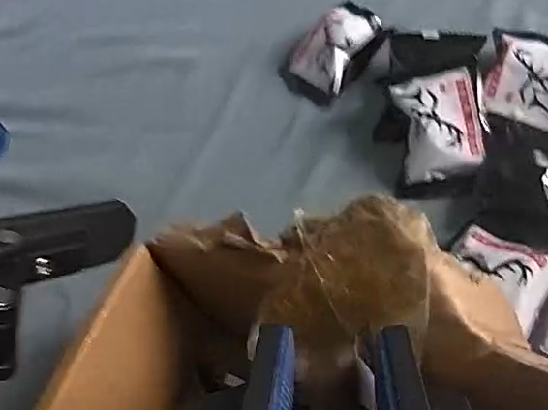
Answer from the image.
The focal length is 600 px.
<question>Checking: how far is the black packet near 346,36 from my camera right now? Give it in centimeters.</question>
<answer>Its depth is about 37.2 centimeters.</answer>
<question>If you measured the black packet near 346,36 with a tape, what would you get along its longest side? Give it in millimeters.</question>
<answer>73 millimeters, roughly.</answer>
